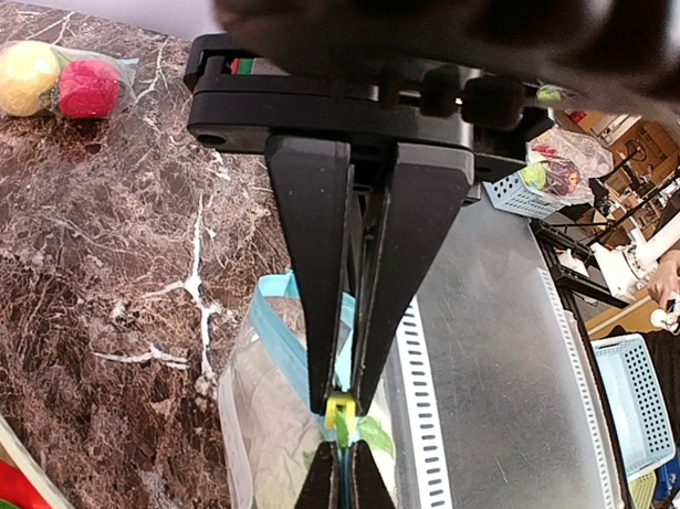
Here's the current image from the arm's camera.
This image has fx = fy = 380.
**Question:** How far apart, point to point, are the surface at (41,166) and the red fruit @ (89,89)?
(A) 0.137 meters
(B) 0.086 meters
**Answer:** (B) 0.086 meters

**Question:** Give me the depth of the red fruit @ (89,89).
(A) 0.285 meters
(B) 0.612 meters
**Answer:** (A) 0.285 meters

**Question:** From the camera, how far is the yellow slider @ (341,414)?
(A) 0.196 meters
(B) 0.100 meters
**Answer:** (B) 0.100 meters

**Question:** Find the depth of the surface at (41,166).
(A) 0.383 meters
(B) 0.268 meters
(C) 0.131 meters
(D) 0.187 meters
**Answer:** (B) 0.268 meters

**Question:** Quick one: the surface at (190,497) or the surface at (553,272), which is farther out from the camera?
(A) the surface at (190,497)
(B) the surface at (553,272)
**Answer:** (B) the surface at (553,272)

